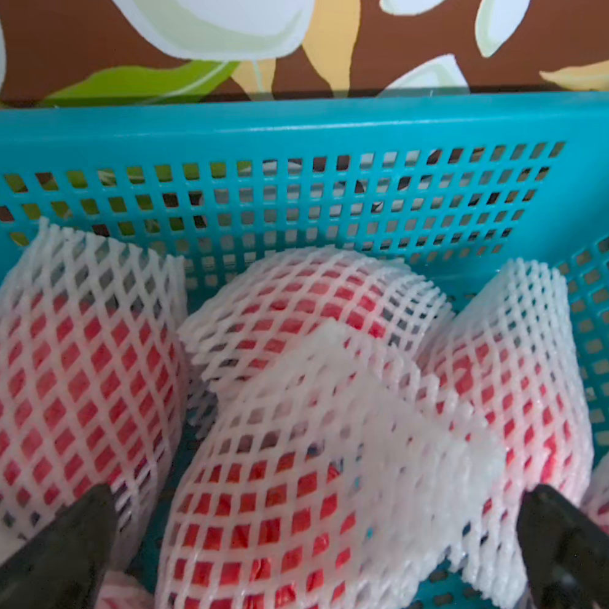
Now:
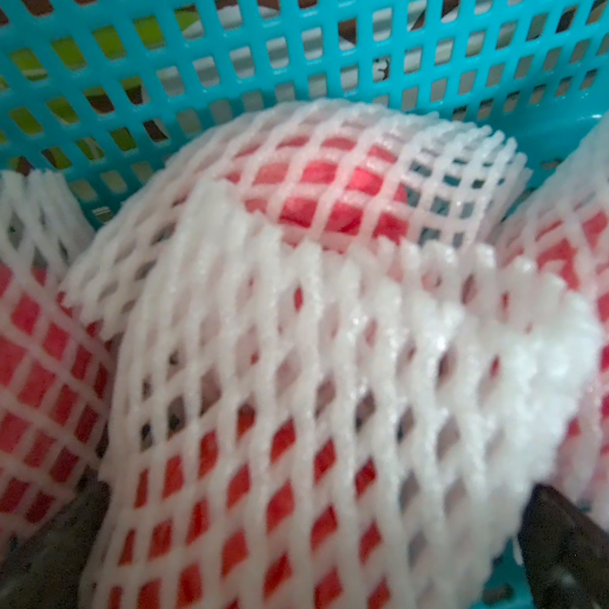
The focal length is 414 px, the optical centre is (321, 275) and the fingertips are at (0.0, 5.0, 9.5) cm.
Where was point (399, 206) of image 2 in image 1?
[382, 319]
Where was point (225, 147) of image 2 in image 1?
[292, 269]
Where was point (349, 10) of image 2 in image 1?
[360, 199]
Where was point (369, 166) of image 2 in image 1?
[369, 295]
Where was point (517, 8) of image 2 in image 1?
[454, 209]
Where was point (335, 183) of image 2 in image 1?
[352, 301]
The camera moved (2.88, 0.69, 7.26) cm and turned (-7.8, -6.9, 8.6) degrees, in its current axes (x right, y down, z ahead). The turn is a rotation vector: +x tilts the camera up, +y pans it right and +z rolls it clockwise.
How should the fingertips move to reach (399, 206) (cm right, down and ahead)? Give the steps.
Same point in image 1: (382, 319)
Lens distortion: small, but non-square pixels can throw off triangulation
Estimated depth ≈ 10.9 cm
Right of the camera = (x - centre x) × depth / focal length = (399 - 321) × 10.9 / 414 = 2.1 cm
Down from the camera = (y - centre y) × depth / focal length = (206 - 275) × 10.9 / 414 = -1.8 cm
From the fingertips = (right, down, depth) - fingertips = (2.1, -1.8, 10.9) - (0.0, 5.0, 9.5) = (2.1, -6.8, 1.4) cm
Between the fingers? no
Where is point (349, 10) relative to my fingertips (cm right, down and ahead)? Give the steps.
Same point in image 1: (360, 199)
Lens distortion: small
Without the rotation = (360, 199) rotated by (7.8, 6.9, -8.6) degrees = (396, 128)
Parallax in y = 128 - 10 = 118 px
Pixels from centre = 128 - 275 = -147 px
Depth = (focal length × move down - pixels from centre × move ahead) / parallax = (414 × 0.69 - (-147) × 7.26) / 118 = (285.66 - (-1067.22)) / 118 = 1352.88 / 118 = 11.5 cm
Right of the camera ≈ 0.8 cm
Down from the camera ≈ -6.9 cm
From the fingertips = (right, down, depth) - fingertips = (0.8, -6.9, 11.5) - (0.0, 5.0, 9.5) = (0.8, -11.9, 2.0) cm
Between the fingers? no
